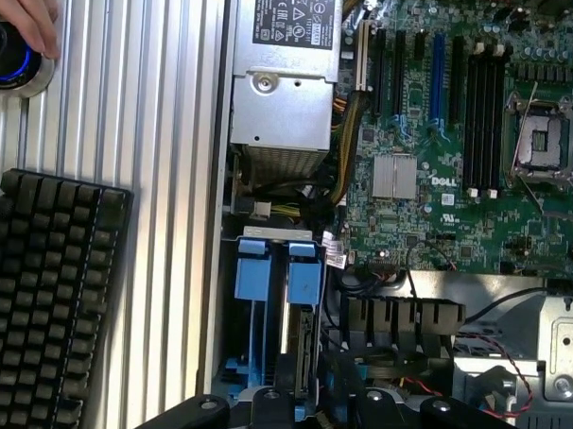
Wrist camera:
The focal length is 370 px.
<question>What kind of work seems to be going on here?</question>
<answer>Assembling or repairing a computer</answer>
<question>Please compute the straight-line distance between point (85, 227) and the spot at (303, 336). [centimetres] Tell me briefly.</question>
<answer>About 24.6 cm, straight-line.</answer>
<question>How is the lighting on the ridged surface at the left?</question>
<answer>Bright, with shiny reflections</answer>
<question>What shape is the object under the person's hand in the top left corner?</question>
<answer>Round</answer>
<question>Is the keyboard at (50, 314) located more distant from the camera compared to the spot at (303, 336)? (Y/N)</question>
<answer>Y.</answer>
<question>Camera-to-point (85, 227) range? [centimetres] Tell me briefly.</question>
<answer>Estimated at 35.8 cm.</answer>
